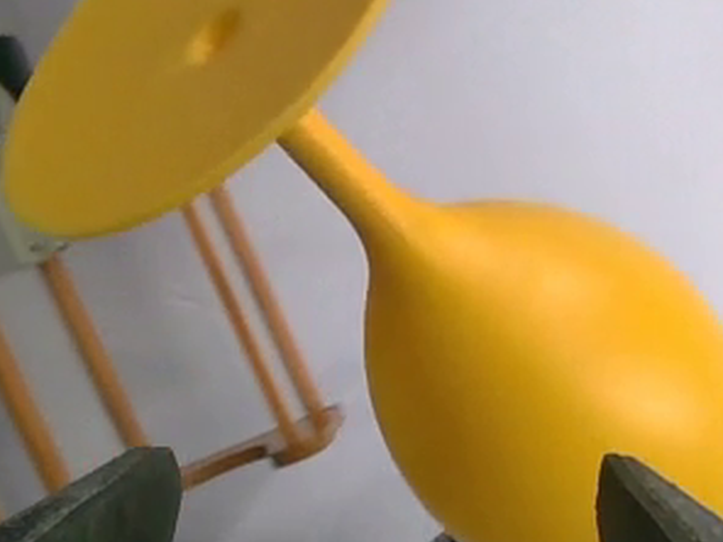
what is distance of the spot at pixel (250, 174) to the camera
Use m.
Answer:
0.792 meters.
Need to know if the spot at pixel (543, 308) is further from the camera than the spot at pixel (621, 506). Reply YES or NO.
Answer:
YES.
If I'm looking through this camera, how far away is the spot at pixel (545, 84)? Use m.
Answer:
0.793 meters.
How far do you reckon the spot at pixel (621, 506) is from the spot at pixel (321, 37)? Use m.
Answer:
0.073 meters.
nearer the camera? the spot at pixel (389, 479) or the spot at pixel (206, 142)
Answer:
The spot at pixel (206, 142).
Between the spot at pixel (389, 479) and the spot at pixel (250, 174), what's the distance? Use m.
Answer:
0.282 meters.
